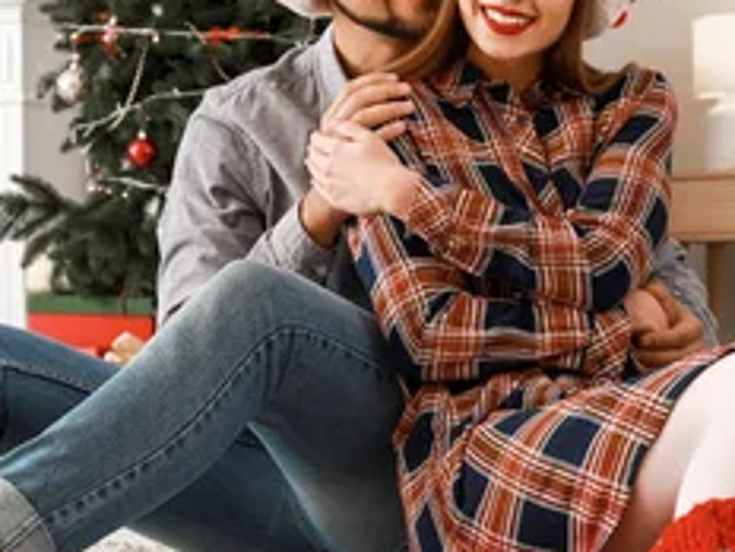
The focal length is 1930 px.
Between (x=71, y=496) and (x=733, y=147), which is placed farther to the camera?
(x=733, y=147)

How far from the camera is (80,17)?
423 cm

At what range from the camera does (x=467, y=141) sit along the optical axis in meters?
1.94

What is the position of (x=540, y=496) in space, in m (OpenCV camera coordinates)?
(0.16, 0.20, 1.74)

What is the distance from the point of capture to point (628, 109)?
78.5 inches

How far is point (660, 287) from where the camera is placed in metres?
2.00

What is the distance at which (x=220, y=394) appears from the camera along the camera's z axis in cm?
175

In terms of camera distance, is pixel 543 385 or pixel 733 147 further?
pixel 733 147

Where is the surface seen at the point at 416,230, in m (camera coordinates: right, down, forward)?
(0.05, -0.04, 1.83)

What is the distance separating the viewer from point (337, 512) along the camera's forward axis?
2.00m

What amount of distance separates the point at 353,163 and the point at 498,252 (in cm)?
17

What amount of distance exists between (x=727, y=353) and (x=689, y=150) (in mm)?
2912

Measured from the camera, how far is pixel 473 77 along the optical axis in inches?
79.8

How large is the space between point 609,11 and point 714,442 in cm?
61

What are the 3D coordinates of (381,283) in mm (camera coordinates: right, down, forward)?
(14, 8, 1863)

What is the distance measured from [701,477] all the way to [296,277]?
0.45m

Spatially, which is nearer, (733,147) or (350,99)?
(350,99)

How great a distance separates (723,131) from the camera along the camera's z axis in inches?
168

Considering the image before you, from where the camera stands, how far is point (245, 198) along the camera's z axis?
2217 mm

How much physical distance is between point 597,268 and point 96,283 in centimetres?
260

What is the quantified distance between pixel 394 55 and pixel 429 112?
263mm
